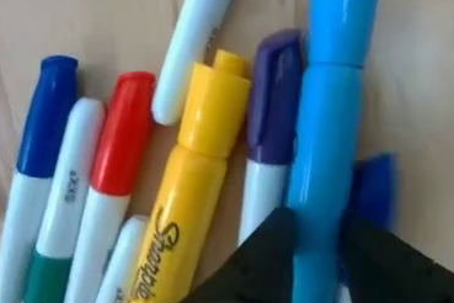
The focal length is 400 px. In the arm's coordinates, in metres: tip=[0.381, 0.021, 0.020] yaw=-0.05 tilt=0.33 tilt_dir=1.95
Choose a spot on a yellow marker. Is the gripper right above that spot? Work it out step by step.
Yellow marker: pixel (176, 205)
Spot straight below the gripper: (324, 228)
Error right in the picture ≈ -0.040 m
Error up in the picture ≈ 0.007 m
Picture right, in the arm's axes = (cos(yaw), sin(yaw)) = (cos(-0.05), sin(-0.05)) = (0.999, -0.050)
Picture up, in the arm's axes = (-sin(yaw), cos(yaw)) = (0.050, 0.999)
Move = error right * picture right + error up * picture up = -0.040 * (0.999, -0.050) + 0.007 * (0.050, 0.999) = (-0.040, 0.009) m
New position = tip + move = (0.381, 0.021) + (-0.040, 0.009) = (0.341, 0.030) m
Length of the move = sqrt((-0.040)^2 + 0.009^2) = 0.041 m
Lined up (within 0.02 m)? 0.041 >= 0.02, so no
